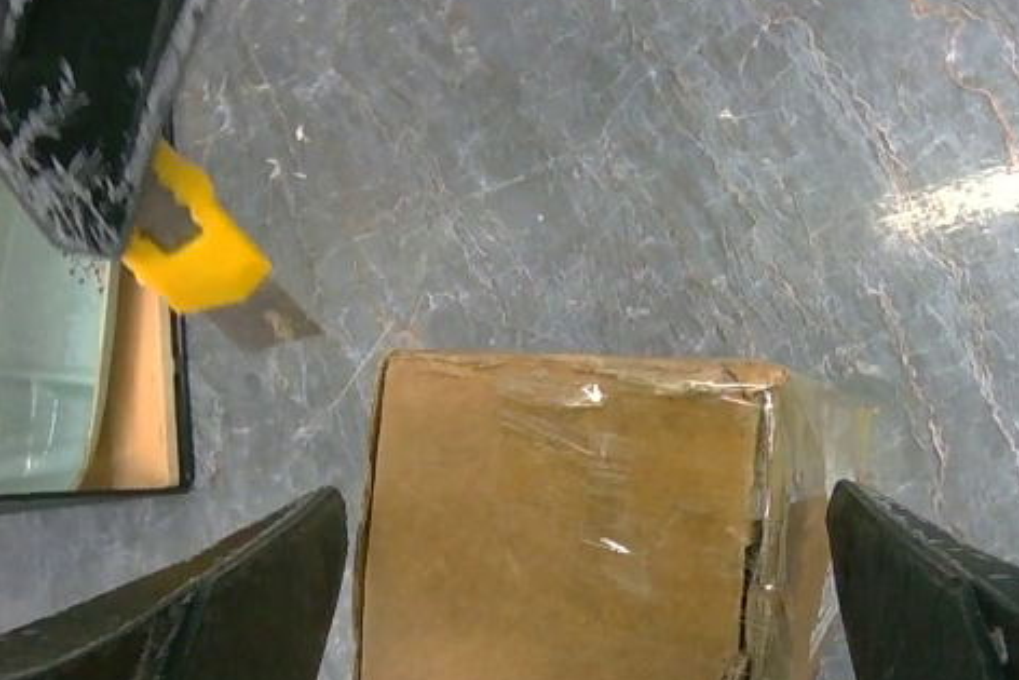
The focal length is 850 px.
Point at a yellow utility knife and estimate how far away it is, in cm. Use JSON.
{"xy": [186, 253], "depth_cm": 17.6}
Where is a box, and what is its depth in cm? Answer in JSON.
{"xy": [594, 549], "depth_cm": 13.6}
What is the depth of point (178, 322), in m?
0.477
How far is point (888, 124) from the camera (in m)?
0.346
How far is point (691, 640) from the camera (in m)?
0.130
